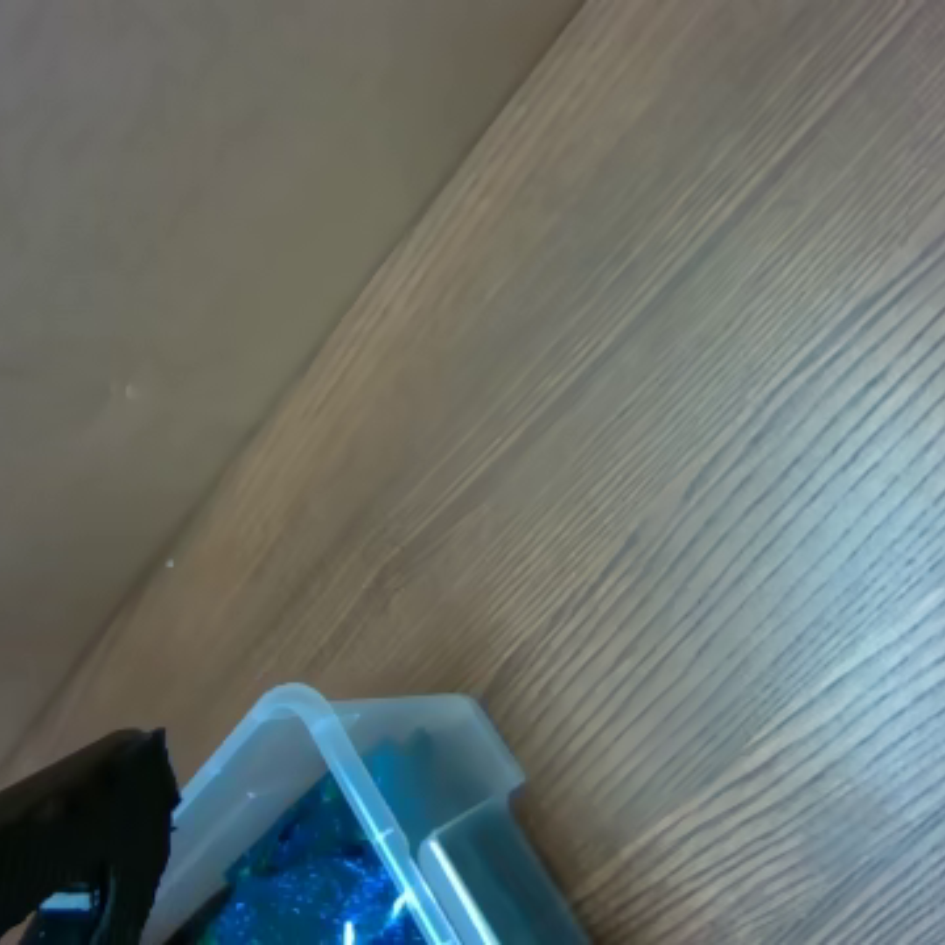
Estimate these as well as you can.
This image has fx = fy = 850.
Prompt: How far away does the container at (481, 896) sit from the point where this was shot? (Unit: centimeters) Return JSON.
Response: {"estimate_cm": 38.9}

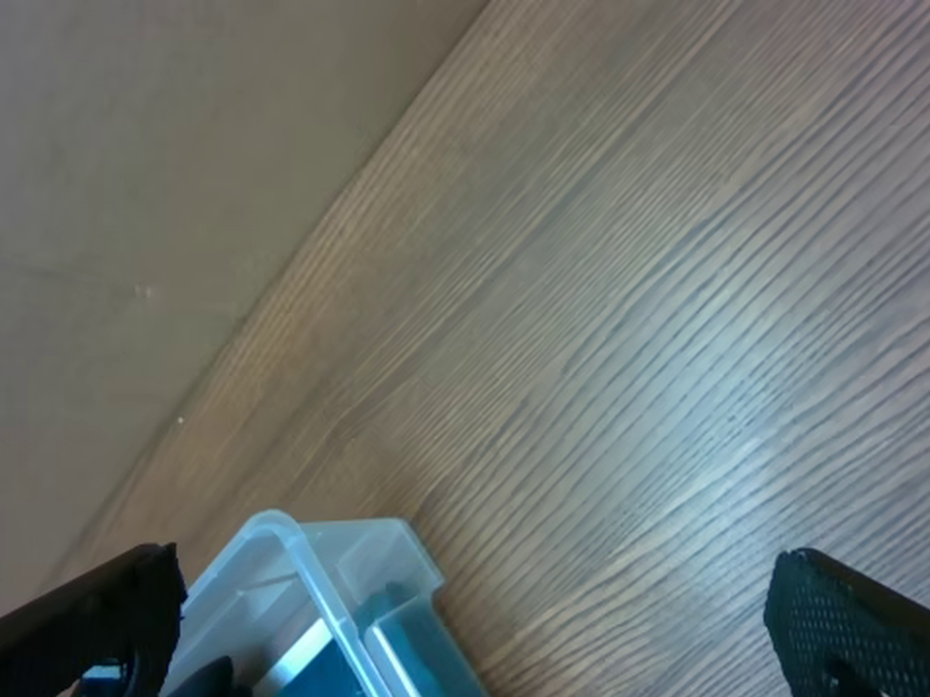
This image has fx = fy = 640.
Prompt: How far away does the container at (312, 590) sit from the point where this was shot? (Unit: centimeters) Return JSON.
Response: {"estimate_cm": 36.9}

